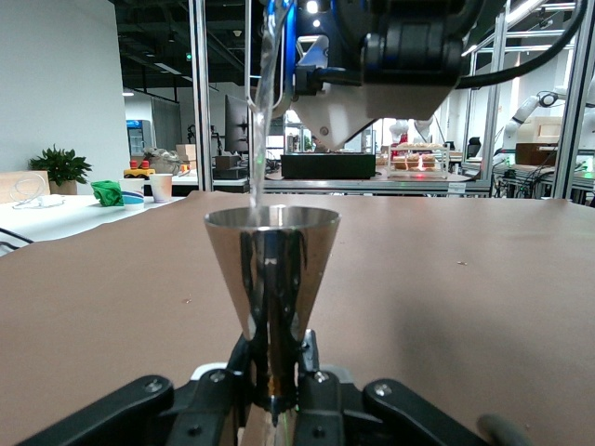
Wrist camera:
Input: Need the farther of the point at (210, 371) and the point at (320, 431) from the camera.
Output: point at (210, 371)
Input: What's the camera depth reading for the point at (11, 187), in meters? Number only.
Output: 1.155
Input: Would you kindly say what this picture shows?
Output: A black gripper holds a shiny metal jigger-like cup over a brown-covered table, with a clear stream or rod coming down into it from above.
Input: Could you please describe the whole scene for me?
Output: In an indoor workspace that looks like a robotics lab, a black gripper holds a cone-shaped metal cup above a brown table, and a clear stream or rod reaches down into it beneath some robotic equipment. To the left, a white table holds a potted plant, paper cups and a crumpled green item. Metal frames, other workbenches and a white robot arm can be seen in the background.
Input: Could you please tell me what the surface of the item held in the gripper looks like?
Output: It is smooth, shiny metal that reflects its surroundings.
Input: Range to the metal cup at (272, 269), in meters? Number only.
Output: 0.107
